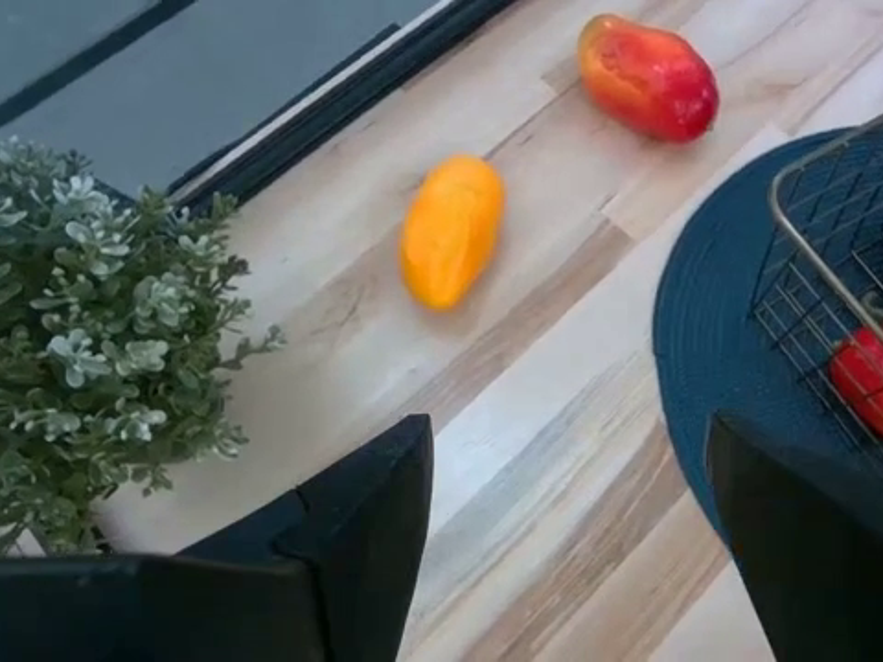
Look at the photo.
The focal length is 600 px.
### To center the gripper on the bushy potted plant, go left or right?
left

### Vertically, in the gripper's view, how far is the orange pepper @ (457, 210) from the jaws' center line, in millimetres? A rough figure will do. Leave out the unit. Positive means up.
2

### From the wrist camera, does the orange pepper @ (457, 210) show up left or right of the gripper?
left

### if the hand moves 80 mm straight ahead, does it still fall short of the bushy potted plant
Yep.

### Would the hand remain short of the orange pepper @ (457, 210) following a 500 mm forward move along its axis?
Nope.

